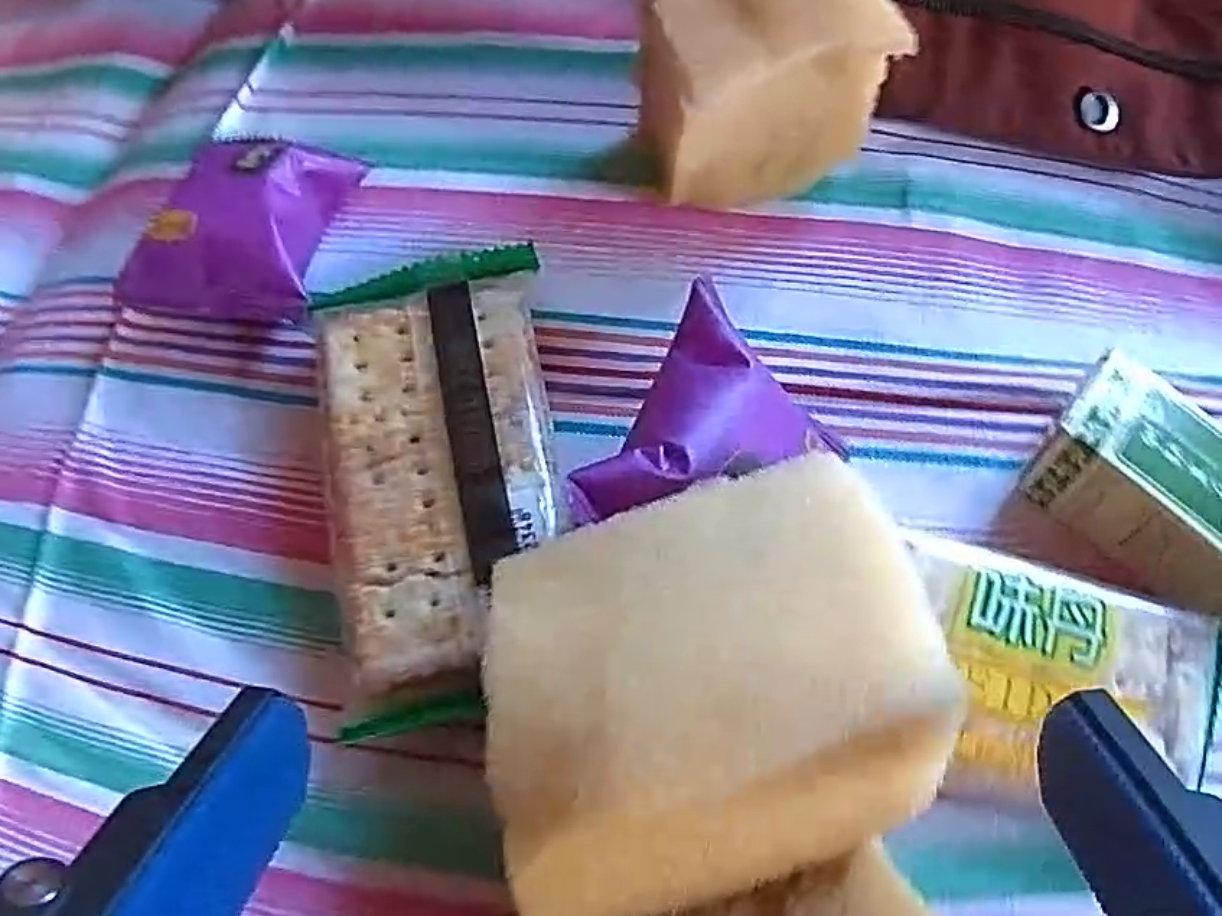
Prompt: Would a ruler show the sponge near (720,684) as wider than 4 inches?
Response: no

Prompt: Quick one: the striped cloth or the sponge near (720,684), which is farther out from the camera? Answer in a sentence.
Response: It's the striped cloth.

